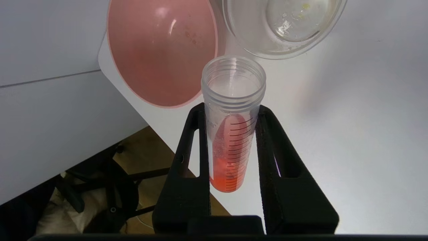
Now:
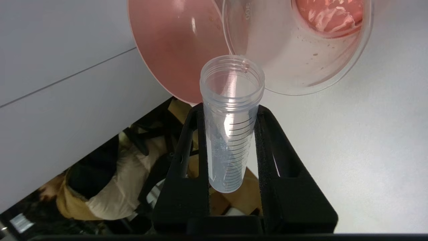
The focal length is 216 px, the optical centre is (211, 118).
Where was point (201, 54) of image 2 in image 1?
[175, 67]
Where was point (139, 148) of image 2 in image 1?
[72, 202]
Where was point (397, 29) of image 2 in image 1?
[344, 38]
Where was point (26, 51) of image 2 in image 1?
out of view
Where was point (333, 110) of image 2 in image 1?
[301, 114]
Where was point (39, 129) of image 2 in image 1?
out of view
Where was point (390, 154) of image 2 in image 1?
[352, 150]
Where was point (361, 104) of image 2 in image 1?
[324, 105]
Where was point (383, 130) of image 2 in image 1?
[344, 126]
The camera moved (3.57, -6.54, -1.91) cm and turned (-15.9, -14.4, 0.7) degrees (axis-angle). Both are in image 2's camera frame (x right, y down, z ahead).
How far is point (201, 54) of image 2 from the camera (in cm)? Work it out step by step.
In image 1: (175, 67)
Lens distortion: small
With the camera's turn undone = (175, 67) rotated by (15.9, 14.4, -0.7) degrees = (228, -2)
Parallax in y = -2 − 54 = -56 px
Pixels from centre = -2 − 118 = -120 px
Depth = (focal length × move down − pixels from centre × move ahead) ÷ parallax = (216 × (-6.54) − (-120) × (-1.91)) ÷ (-56) = (-1412.64 − 229.2) ÷ (-56) = -1641.84 ÷ (-56) = 29.3 cm
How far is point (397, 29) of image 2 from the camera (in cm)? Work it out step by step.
In image 1: (344, 38)
Lens distortion: small
With the camera's turn undone = (344, 38) rotated by (15.9, 14.4, -0.7) degrees = (473, -78)
Parallax in y = -78 − 29 = -107 px
Pixels from centre = -78 − 118 = -196 px
Depth = (focal length × move down − pixels from centre × move ahead) ÷ parallax = (216 × (-6.54) − (-196) × (-1.91)) ÷ (-107) = (-1412.64 − 374.36) ÷ (-107) = -1787 ÷ (-107) = 16.7 cm
